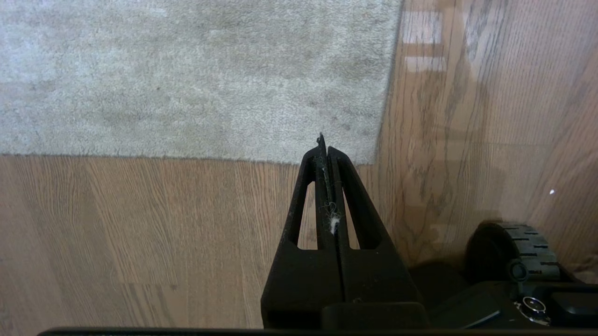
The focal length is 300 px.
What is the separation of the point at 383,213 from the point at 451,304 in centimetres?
19.2

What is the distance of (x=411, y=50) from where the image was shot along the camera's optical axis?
1.406ft

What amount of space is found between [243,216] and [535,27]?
0.53 meters

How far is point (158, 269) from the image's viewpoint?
1.977 ft

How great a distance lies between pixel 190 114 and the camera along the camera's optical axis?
18.12 inches

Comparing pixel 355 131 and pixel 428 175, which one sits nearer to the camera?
pixel 355 131

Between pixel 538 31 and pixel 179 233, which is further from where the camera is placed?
pixel 179 233

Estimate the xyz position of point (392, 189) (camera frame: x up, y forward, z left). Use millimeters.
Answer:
(-28, 519, -159)

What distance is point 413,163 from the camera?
498 mm

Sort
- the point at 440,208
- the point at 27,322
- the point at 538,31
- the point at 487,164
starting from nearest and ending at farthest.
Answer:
the point at 538,31 → the point at 487,164 → the point at 440,208 → the point at 27,322

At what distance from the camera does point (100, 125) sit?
0.47 meters

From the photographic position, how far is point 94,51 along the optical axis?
1.405 feet

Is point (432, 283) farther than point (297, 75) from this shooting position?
Yes

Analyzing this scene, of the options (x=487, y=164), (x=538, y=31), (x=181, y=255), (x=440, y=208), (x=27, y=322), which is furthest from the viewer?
(x=27, y=322)

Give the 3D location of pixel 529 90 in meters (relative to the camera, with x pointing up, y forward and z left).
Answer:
(0.124, 0.446, -0.343)

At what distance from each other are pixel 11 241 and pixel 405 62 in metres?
0.80

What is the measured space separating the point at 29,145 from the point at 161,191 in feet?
0.74

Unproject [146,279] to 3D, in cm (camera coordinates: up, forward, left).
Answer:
(-21.9, 61.6, 31.3)

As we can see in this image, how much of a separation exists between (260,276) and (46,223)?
0.42m

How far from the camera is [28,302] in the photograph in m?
0.66

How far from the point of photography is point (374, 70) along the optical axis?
42.6 centimetres

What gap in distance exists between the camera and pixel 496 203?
20.68 inches

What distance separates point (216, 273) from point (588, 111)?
2.263 feet
